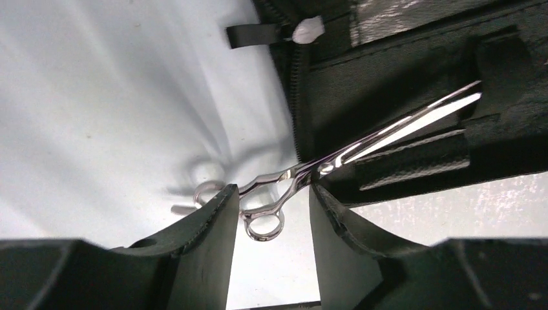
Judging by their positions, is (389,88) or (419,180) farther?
(419,180)

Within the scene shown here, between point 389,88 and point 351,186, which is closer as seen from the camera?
point 389,88

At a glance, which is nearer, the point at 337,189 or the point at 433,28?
the point at 433,28

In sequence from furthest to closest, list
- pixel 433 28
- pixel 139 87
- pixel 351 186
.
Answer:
pixel 351 186 → pixel 139 87 → pixel 433 28

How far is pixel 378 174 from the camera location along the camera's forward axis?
14.5 cm

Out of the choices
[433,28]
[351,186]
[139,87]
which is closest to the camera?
[433,28]

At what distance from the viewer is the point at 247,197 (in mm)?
175

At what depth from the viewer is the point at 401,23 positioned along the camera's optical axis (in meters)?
0.106

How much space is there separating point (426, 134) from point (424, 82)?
0.093 feet

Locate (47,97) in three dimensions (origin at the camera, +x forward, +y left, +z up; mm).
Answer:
(135, 112, 29)

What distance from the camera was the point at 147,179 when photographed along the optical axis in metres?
0.168

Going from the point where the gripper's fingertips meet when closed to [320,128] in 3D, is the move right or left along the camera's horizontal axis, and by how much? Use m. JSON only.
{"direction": "right", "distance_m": 0.023}

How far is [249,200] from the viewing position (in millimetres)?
177

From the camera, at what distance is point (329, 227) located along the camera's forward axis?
0.305ft

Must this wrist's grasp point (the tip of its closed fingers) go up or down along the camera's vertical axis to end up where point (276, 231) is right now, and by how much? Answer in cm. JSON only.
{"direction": "down", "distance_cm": 3.3}

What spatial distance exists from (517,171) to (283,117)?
124 millimetres

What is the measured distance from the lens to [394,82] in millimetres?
120

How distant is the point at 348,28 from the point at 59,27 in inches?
4.69

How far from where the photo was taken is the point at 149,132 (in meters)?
0.147

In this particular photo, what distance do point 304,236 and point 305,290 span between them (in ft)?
0.265

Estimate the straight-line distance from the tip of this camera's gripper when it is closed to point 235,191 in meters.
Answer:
0.022

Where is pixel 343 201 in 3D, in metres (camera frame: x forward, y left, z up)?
(0.157, -0.038, -0.026)

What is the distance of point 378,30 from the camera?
0.354 ft

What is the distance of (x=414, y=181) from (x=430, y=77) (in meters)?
0.056

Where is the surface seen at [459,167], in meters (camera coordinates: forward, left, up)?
(0.139, -0.093, -0.006)

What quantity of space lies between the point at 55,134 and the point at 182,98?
0.253ft

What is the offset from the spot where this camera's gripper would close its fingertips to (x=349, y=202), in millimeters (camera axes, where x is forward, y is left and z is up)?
(8, -43, -8)
